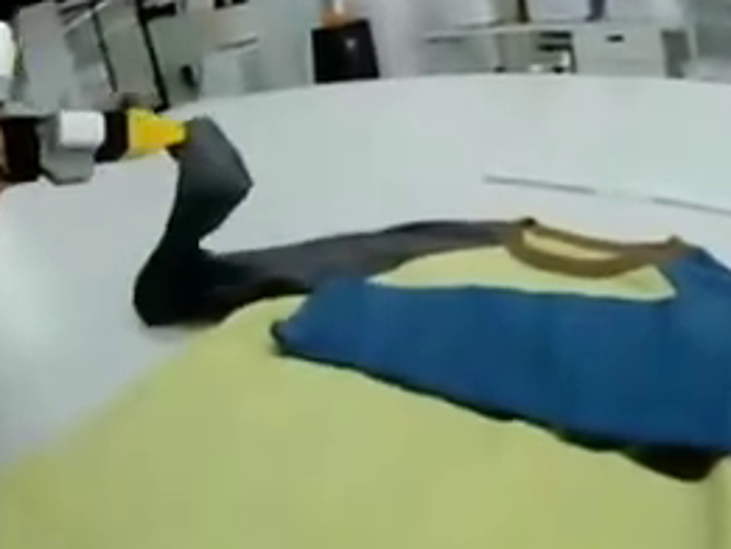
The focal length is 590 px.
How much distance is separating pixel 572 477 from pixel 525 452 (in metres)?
0.026

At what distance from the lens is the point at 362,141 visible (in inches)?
33.27

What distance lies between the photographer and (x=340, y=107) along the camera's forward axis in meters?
1.180

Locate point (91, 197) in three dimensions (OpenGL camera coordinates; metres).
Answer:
(-0.484, 0.143, -0.969)

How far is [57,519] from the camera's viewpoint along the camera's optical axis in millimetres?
259

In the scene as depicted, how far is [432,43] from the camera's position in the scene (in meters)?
2.906

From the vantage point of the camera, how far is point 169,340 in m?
0.414

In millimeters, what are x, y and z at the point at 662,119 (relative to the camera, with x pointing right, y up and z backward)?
(391, 213, -702)

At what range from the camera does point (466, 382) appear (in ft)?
0.979

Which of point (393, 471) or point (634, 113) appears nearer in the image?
point (393, 471)

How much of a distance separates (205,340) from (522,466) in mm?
238

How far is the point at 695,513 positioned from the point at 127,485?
0.875 feet

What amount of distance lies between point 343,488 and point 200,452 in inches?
3.42

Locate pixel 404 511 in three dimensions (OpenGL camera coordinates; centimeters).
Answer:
(1.6, -9.7, -23.1)

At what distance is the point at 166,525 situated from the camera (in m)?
0.246

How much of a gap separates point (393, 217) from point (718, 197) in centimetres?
29.6

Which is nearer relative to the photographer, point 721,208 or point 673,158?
point 721,208

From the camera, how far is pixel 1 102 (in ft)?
0.965

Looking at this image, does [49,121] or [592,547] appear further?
[49,121]

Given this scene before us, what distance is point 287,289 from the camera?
17.32 inches

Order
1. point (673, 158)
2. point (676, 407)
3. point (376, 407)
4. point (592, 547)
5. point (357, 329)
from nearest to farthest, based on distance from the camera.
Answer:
point (592, 547) → point (676, 407) → point (376, 407) → point (357, 329) → point (673, 158)

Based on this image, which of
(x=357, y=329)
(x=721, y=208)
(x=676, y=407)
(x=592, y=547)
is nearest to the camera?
(x=592, y=547)

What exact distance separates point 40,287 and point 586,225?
0.560m
